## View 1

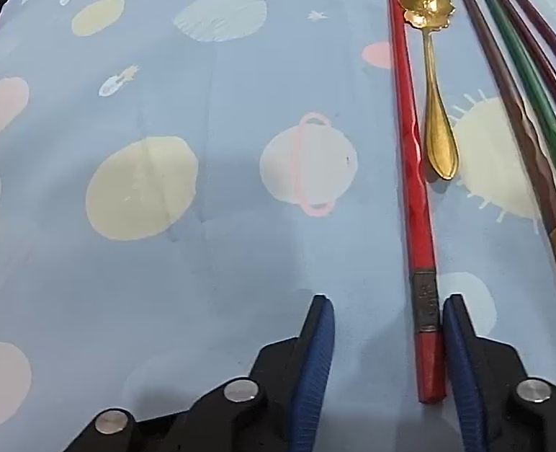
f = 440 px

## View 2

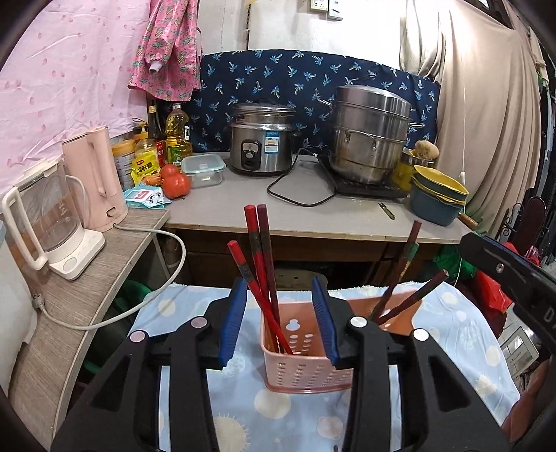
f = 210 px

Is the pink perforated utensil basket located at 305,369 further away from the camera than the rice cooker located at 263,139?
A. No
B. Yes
A
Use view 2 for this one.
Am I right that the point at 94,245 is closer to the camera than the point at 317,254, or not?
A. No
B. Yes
B
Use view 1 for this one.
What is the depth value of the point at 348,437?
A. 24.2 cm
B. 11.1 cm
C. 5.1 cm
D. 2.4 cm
B
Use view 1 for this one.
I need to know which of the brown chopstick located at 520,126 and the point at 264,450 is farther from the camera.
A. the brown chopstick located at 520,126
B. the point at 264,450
A
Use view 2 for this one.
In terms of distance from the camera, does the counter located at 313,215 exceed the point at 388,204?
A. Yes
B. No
B
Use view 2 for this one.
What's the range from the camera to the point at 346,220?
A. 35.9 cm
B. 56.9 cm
B
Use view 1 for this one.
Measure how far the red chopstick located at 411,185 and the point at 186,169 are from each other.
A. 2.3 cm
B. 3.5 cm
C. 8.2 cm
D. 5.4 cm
C
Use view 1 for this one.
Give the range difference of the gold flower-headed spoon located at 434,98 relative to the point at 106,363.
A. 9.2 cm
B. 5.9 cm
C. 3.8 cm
C
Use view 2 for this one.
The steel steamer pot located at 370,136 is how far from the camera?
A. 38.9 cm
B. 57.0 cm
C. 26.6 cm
B
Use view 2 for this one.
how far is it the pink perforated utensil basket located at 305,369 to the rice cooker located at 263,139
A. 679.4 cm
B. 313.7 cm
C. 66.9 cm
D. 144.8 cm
C
